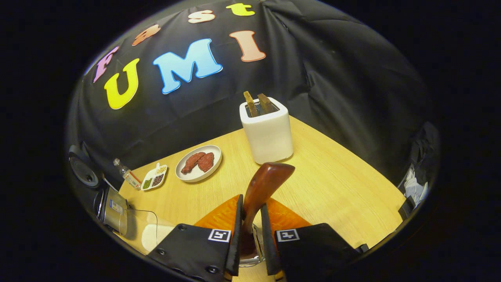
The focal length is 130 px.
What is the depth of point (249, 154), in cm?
44.7
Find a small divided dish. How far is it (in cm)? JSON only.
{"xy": [154, 178], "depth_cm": 43.5}
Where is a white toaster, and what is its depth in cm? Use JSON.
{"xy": [267, 131], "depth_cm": 30.5}
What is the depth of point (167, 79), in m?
0.50
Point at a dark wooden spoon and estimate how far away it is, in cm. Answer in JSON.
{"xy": [268, 180], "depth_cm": 9.9}
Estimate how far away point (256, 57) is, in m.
0.61
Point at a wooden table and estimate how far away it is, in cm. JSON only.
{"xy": [332, 180], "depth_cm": 25.2}
